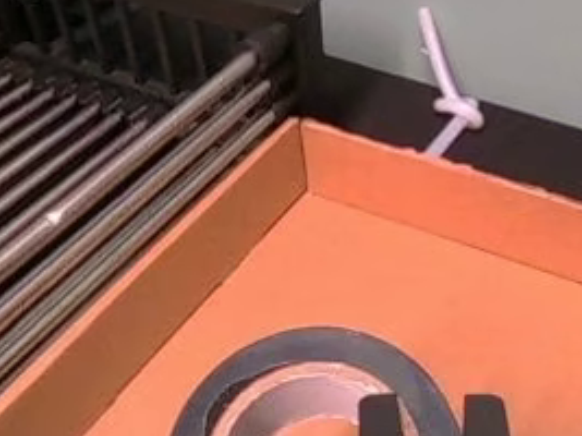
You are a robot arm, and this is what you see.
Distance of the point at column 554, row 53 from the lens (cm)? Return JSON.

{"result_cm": 40.6}

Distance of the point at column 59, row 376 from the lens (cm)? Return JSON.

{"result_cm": 29.1}

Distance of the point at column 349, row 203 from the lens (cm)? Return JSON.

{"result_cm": 38.7}

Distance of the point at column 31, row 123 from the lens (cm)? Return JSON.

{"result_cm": 45.3}

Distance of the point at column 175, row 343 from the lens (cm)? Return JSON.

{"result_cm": 33.8}

